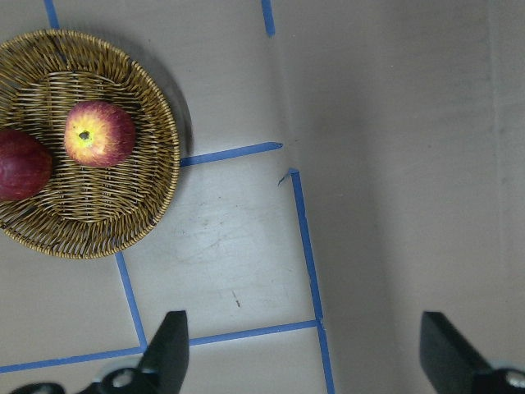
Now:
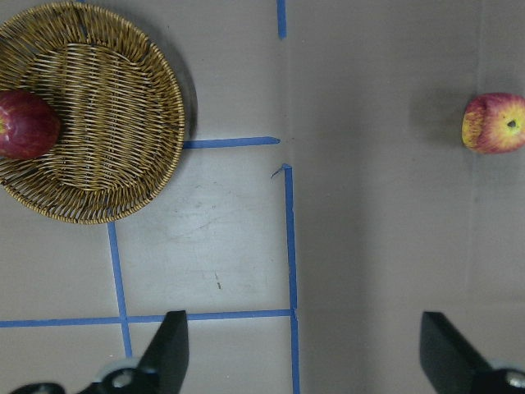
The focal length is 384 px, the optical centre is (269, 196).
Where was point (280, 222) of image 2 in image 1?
[294, 231]
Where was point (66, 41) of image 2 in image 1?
[47, 71]
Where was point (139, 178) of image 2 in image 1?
[140, 203]
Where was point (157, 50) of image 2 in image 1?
[139, 68]
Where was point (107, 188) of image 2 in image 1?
[109, 217]
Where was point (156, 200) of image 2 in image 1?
[161, 224]
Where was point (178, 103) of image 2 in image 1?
[169, 121]
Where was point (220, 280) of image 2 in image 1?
[238, 298]
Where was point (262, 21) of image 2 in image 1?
[247, 20]
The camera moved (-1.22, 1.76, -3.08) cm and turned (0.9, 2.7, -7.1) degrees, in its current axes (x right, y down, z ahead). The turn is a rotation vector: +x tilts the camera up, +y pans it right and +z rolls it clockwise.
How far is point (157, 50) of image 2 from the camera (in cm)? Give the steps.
Same point in image 1: (139, 68)
Lens distortion: small
With the camera's turn undone = (139, 68) rotated by (-0.9, -2.7, 7.1) degrees = (136, 56)
Shift in x = 136 - 157 = -21 px
Pixels from centre = 136 - 269 = -133 px
Depth = (focal length · move right - pixels from centre · move ahead) / shift = (384 · (-1.22) - (-133) · (-3.08)) / (-21) = (-468.48 - 409.64) / (-21) = -878.12 / (-21) = 41.8 cm
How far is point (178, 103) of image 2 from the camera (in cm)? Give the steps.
Same point in image 1: (169, 121)
Lens distortion: small
With the camera's turn undone = (169, 121) rotated by (-0.9, -2.7, 7.1) degrees = (160, 113)
Shift in x = 160 - 178 = -18 px
Pixels from centre = 160 - 269 = -109 px
Depth = (focal length · move right - pixels from centre · move ahead) / shift = (384 · (-1.22) - (-109) · (-3.08)) / (-18) = (-468.48 - 335.72) / (-18) = -804.2 / (-18) = 44.7 cm
